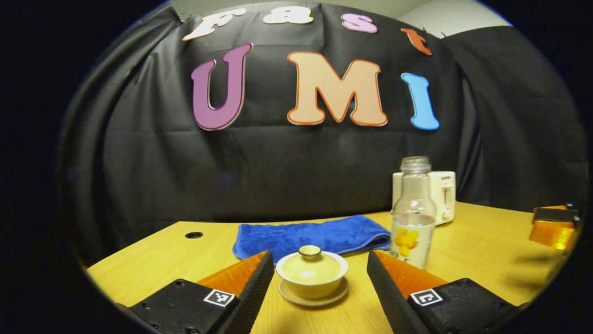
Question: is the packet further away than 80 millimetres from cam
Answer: This image doesn't seem to have a packet in it.

